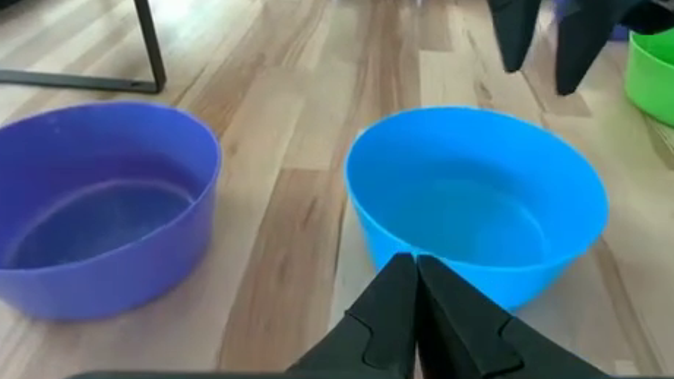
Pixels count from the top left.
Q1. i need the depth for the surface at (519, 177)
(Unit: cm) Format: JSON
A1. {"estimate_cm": 24.3}

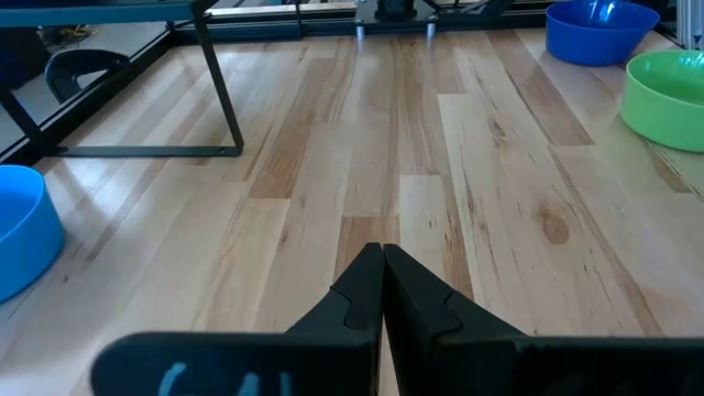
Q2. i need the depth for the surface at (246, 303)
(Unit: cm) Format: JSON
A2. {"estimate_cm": 22.5}

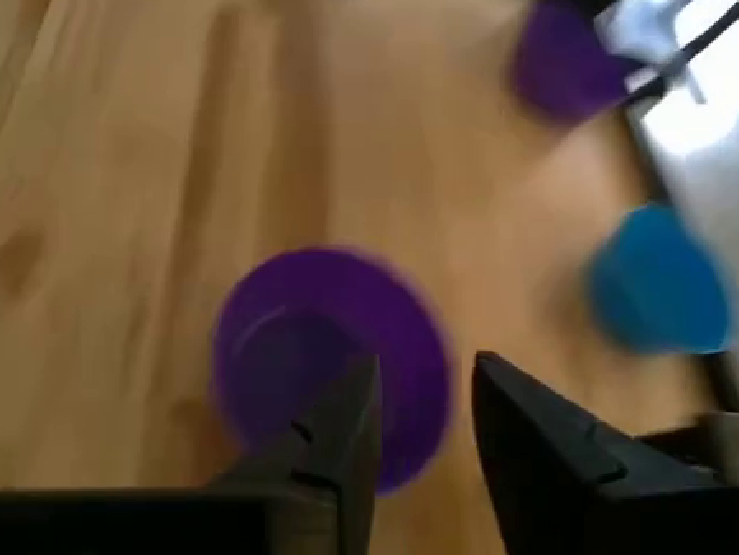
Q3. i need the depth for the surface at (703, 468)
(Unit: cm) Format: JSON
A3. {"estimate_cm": 19.3}

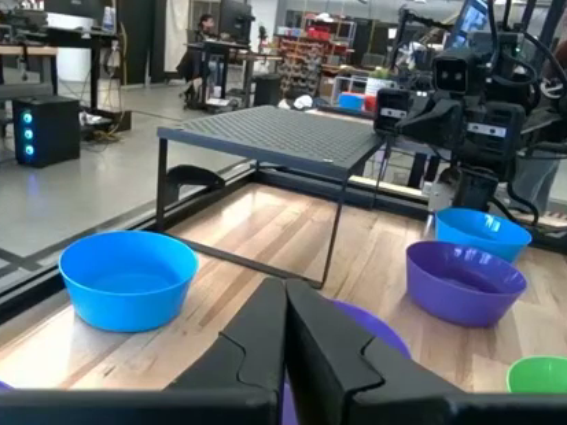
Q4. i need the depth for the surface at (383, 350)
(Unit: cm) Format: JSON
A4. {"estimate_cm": 7.1}

